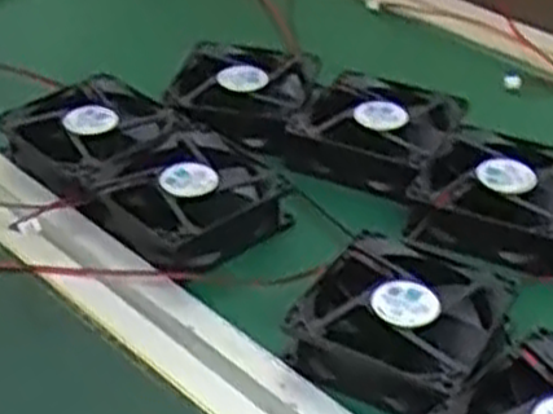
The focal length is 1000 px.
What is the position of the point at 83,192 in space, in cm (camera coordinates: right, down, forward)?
(-9.9, -0.8, 51.6)

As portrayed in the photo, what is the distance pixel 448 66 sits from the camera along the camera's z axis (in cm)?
64.9

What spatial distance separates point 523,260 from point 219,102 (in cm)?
19.6

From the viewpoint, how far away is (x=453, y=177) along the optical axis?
512 millimetres

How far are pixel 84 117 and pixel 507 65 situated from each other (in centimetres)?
27.1

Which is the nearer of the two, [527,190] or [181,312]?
[181,312]

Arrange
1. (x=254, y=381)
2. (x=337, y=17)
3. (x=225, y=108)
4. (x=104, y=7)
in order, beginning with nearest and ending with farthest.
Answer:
(x=254, y=381), (x=225, y=108), (x=337, y=17), (x=104, y=7)

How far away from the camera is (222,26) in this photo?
37.12 inches

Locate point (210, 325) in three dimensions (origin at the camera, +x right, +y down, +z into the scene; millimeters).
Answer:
(-30, 53, 451)

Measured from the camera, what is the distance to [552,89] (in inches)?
24.47

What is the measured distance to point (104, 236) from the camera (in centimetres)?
53.0

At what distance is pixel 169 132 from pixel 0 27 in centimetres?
28.0

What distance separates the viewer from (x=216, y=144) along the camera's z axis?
0.54 meters

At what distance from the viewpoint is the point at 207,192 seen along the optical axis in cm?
50.3

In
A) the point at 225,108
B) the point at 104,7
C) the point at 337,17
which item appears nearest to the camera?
the point at 225,108

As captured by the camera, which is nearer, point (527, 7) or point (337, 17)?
point (337, 17)

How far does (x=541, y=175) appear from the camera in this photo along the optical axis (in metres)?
0.51

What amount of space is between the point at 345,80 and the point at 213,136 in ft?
0.29

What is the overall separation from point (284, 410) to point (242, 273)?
0.10m

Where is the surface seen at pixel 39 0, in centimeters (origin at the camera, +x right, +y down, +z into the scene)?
(-17.9, -15.6, 75.9)

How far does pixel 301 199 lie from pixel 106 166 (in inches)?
4.03

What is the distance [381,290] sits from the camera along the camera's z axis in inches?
17.15

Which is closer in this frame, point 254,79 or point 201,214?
point 201,214
